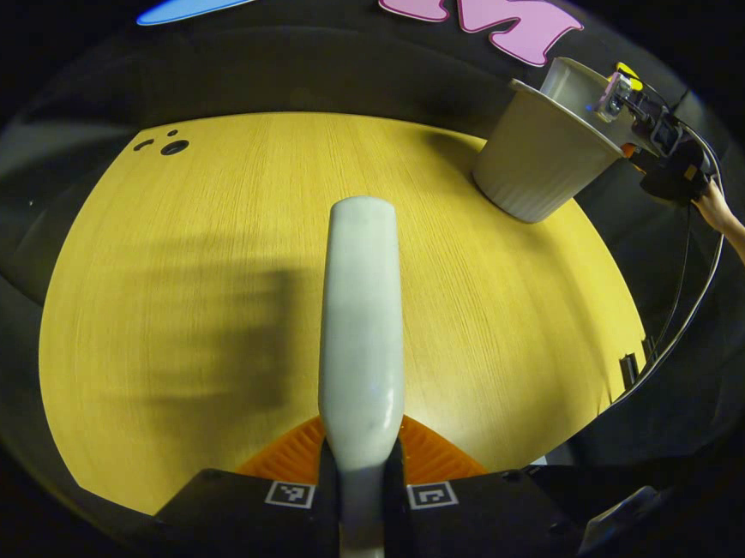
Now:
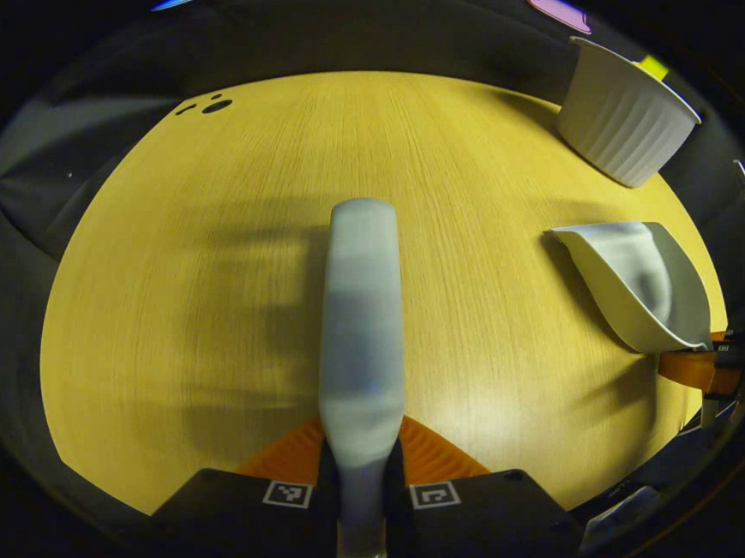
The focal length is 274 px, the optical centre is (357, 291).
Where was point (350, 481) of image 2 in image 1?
on the gripper
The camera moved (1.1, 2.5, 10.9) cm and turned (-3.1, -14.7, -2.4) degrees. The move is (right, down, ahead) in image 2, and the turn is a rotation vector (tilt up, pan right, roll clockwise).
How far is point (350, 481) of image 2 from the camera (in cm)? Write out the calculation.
In image 1: it moves with the camera, so can't triangulate
Estimated depth: about 9.0 cm
